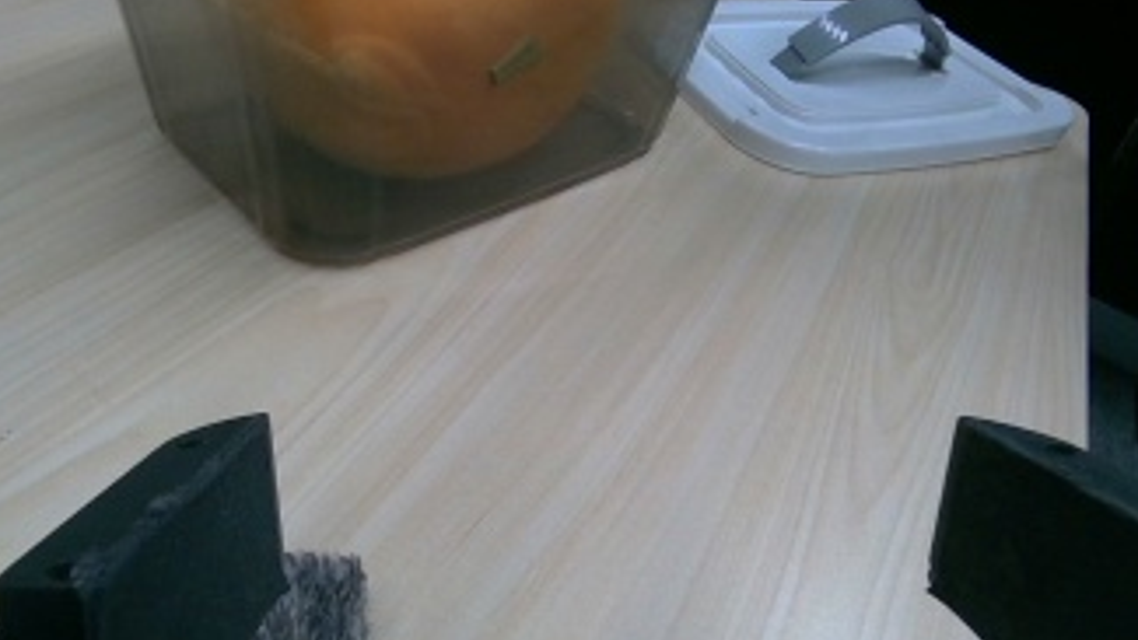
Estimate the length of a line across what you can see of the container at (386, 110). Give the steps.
Actual size ≈ 20.8 cm
Edge pixels: (155, 122), (663, 122)
Apparent size = 663 − 155 = 508 px
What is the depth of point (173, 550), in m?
0.071
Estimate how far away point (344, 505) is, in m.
0.203
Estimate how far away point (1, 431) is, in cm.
20.0
